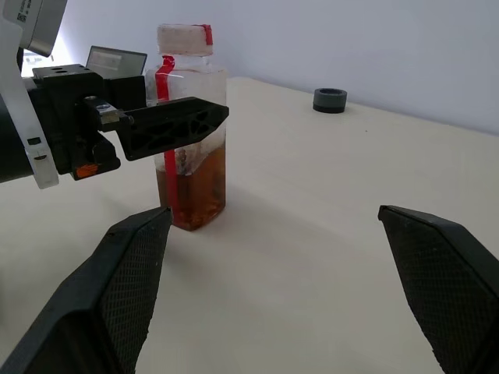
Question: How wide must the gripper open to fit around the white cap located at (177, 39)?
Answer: 1.9 centimetres

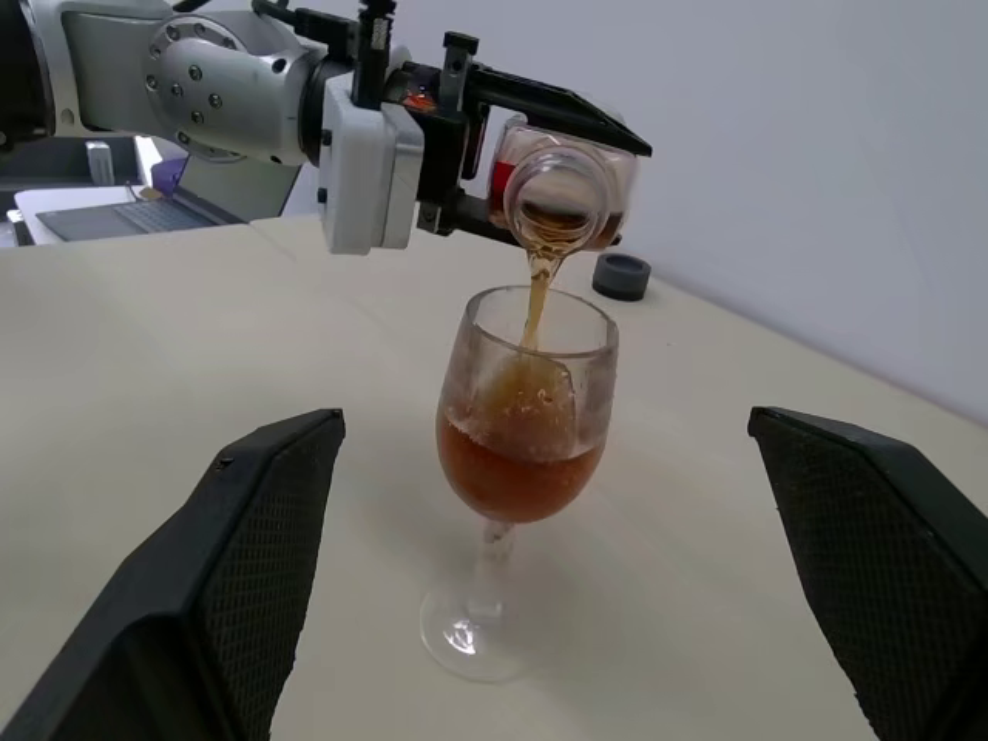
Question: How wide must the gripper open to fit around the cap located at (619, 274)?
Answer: 5.8 centimetres

